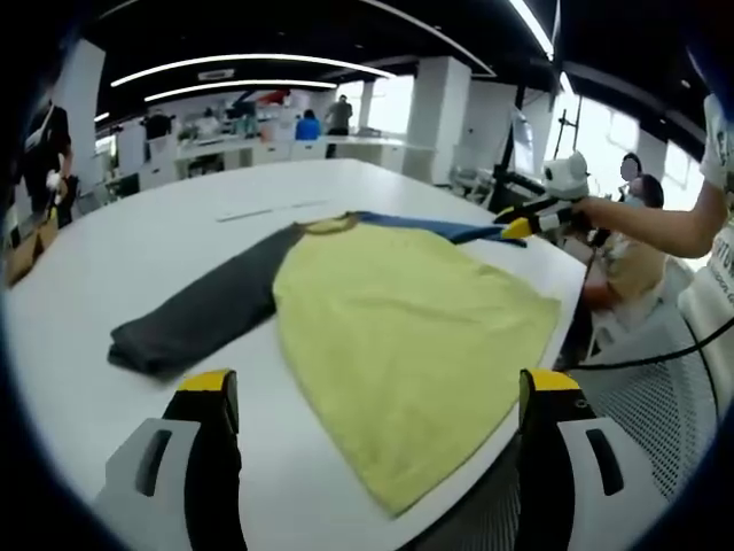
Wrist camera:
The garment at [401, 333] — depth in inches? The garment at [401, 333] appears at a camera distance of 9.9 inches.
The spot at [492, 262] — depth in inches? The spot at [492, 262] appears at a camera distance of 16.6 inches.
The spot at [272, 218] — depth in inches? The spot at [272, 218] appears at a camera distance of 18.1 inches.
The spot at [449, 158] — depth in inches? The spot at [449, 158] appears at a camera distance of 160.2 inches.
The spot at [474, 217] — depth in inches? The spot at [474, 217] appears at a camera distance of 25.0 inches.
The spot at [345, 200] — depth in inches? The spot at [345, 200] appears at a camera distance of 23.6 inches.
